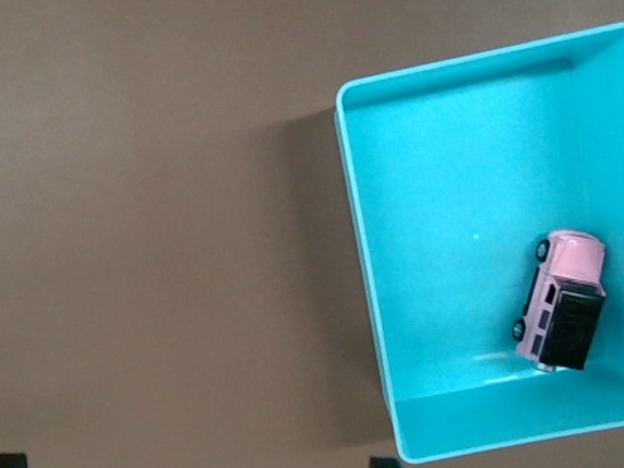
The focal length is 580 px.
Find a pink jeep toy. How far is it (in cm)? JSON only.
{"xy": [554, 332], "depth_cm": 51.5}
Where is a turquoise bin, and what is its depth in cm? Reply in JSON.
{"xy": [483, 152], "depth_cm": 54.4}
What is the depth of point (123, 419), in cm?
60.0
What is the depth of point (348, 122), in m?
0.544
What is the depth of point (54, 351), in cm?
59.0
